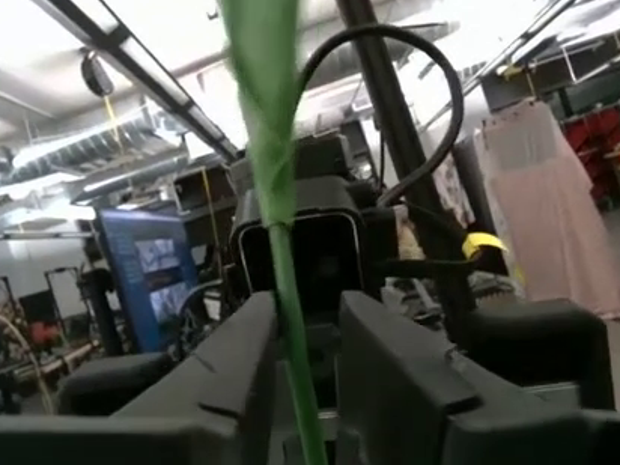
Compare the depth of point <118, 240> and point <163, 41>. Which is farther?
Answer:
Point <163, 41> is the farther one.
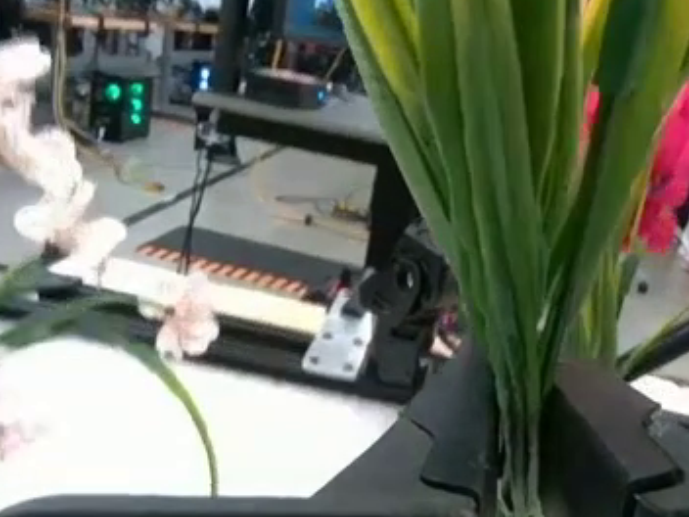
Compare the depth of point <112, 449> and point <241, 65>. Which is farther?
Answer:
Point <241, 65> is the farther one.
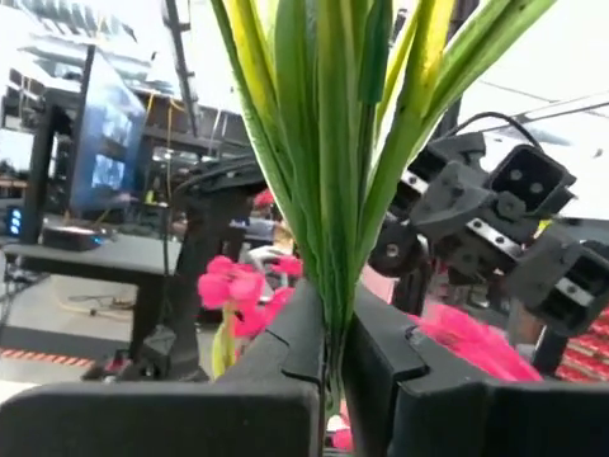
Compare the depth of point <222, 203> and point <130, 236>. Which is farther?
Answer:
Point <130, 236> is the farther one.
